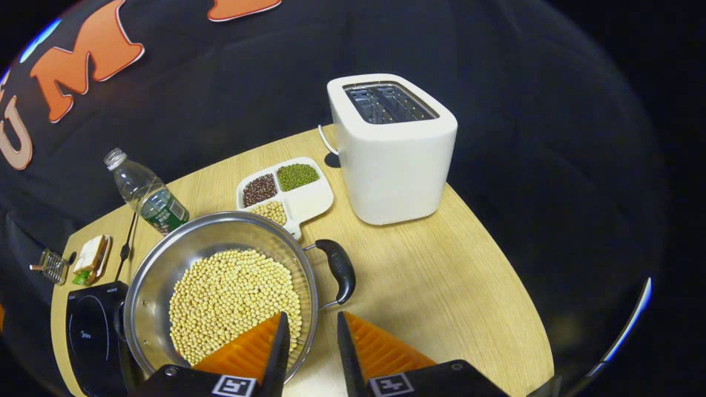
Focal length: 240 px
Find the pot. Give the pixel, then the depth in millimetres. Answer 'none' if you can't see it. Answer: <219, 297>, 213 millimetres
Where in the image do you see the table, and how far from the camera (in millimetres)? Answer 'none' if you can't see it. Answer: <442, 289>, 215 millimetres
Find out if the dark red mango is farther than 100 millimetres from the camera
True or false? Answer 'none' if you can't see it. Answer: none
